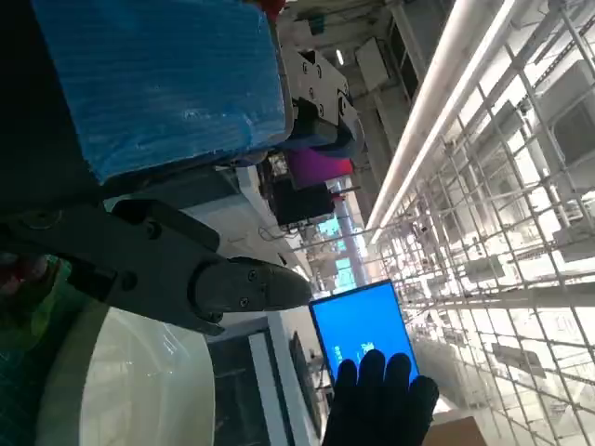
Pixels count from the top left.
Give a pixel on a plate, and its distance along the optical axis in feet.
(130, 389), 1.2 feet
